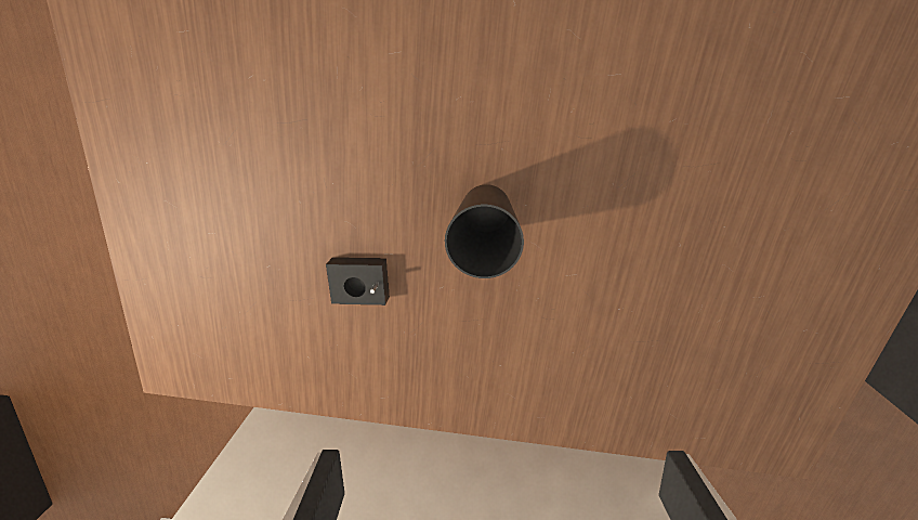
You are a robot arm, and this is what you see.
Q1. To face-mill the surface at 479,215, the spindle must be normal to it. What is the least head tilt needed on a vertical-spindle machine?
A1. Approx. 0 deg.

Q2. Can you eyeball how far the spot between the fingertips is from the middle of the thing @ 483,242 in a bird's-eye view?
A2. Approx. 2.5 centimetres.

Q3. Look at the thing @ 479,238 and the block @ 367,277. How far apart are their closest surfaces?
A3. Approx. 10.5 centimetres.

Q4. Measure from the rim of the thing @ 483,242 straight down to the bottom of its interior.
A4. Approx. 10.2 centimetres.

